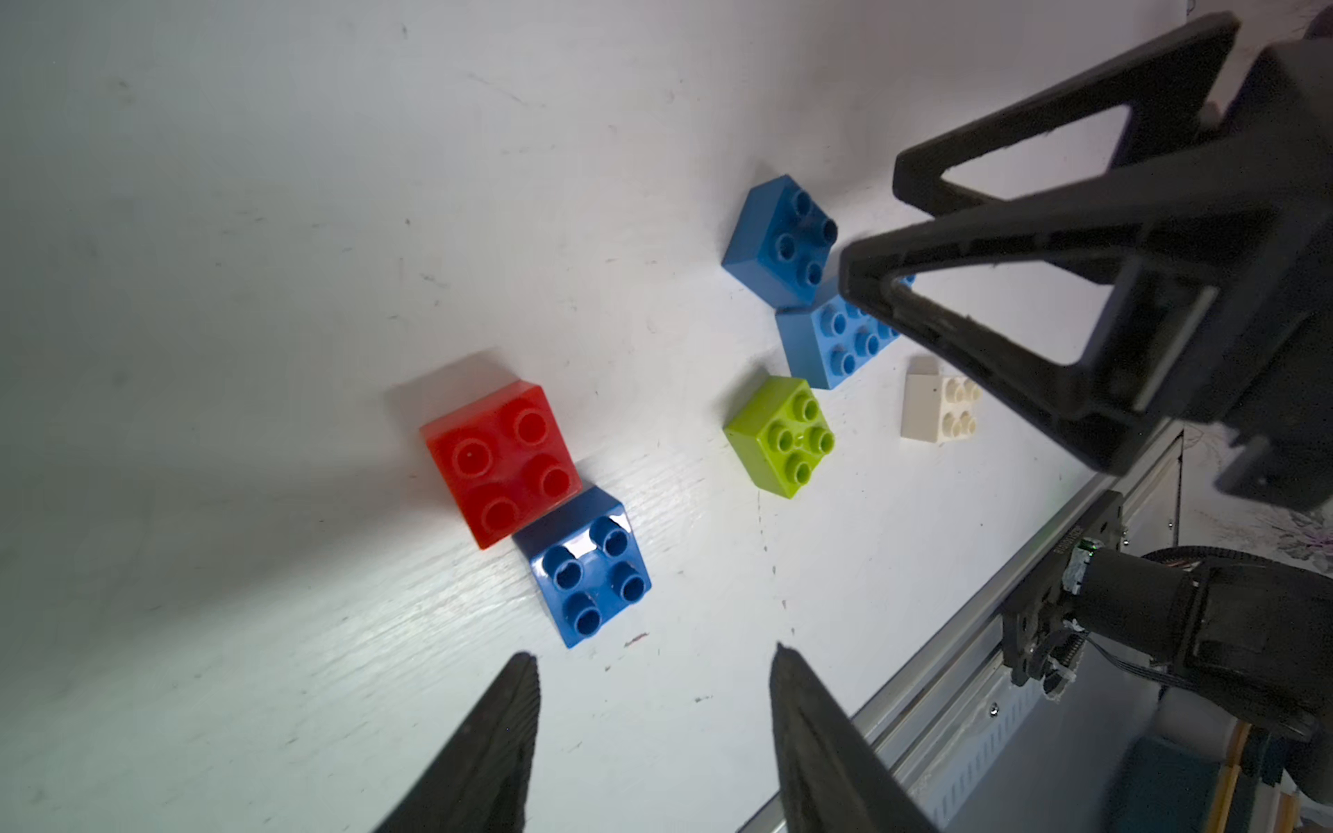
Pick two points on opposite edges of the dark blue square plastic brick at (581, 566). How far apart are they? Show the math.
Actual span ≈ 2.9 cm
Opposite edges: (540, 588), (635, 540)
Span in the image = √((635 - 540)² + (588 - 540)²) = 106 px
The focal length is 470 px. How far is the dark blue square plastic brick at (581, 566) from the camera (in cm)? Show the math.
Distance = focal length · actual span / span in the image = 470 · 2.9 / 106 = 12.9 cm
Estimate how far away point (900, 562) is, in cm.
25.7
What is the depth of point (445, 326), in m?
0.126
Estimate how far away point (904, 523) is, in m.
0.256
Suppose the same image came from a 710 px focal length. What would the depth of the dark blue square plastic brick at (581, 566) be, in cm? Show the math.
Distance = focal length · actual span / span in the image = 710 · 2.9 / 106 = 19.4 cm
